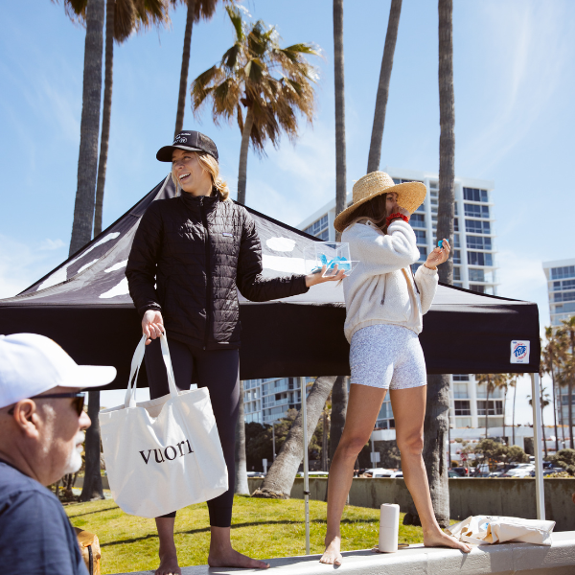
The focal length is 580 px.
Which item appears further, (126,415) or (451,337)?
(451,337)

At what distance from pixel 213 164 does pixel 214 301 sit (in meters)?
0.73

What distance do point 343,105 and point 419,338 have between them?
30.0 feet

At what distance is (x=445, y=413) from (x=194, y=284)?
692 cm

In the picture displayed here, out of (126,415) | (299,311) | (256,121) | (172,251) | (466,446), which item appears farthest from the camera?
(466,446)

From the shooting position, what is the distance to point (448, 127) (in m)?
9.78

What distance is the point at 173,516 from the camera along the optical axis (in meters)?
2.61

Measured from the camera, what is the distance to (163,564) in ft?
8.06

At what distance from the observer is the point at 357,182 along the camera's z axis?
3.53 meters

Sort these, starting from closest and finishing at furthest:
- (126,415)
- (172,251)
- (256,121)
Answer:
1. (126,415)
2. (172,251)
3. (256,121)

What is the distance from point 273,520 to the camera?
8.62 meters

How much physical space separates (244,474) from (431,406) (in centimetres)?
730

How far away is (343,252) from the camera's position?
277cm

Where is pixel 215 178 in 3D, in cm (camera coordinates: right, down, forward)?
(-37, -56, 298)

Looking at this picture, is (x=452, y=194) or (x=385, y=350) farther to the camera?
(x=452, y=194)

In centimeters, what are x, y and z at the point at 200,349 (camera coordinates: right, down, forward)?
(-41, 29, 271)

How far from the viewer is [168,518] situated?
2.53 meters

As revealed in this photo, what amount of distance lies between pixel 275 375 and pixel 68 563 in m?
2.70

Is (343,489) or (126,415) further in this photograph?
(343,489)

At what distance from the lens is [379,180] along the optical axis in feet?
11.3

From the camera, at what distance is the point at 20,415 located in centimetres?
109

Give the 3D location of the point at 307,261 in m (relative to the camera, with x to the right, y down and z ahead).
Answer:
(0.09, -0.13, 2.79)

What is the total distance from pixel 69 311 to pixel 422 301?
1.94m
